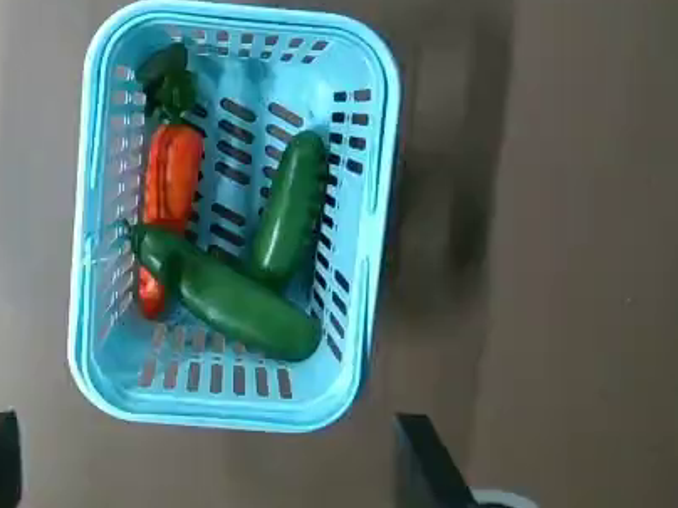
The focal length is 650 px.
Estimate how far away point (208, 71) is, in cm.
54.9
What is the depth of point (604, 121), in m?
0.567
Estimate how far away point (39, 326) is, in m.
0.579
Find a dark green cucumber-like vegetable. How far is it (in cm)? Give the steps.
Location: (232, 304)
Endpoints: (131, 244), (313, 351)
Apparent size = √((313 - 131)² + (351 - 244)²) = 211 px
True size ≈ 16.5 cm
Depth = focal length × true size / apparent size = 650 × 16.5 / 211 = 50.8 cm
